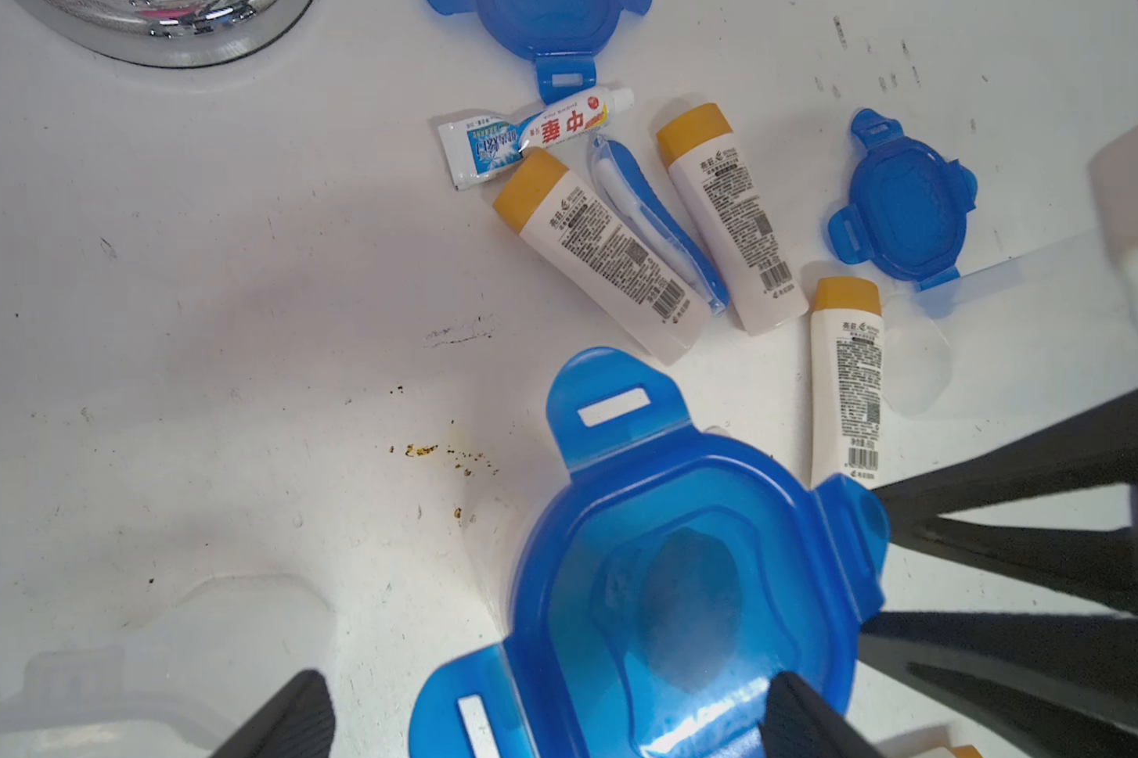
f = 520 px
> Exceeds 2 centimetres in width: the white bottle located at (x=699, y=141)? Yes or no?
Yes.
> distance from camera to the white bottle located at (x=699, y=141)?
28.3 centimetres.
> Please report the distance between the lens and the toothpaste tube located at (x=485, y=141).
26.5 centimetres.
